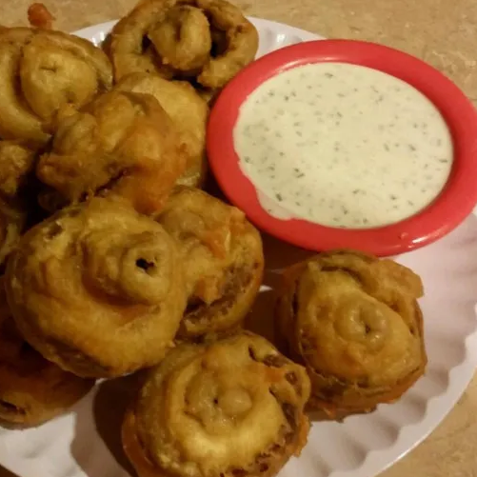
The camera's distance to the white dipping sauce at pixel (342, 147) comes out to 14.5 inches.
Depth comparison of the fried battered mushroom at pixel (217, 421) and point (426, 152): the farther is point (426, 152).
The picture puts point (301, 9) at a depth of 18.2 inches.
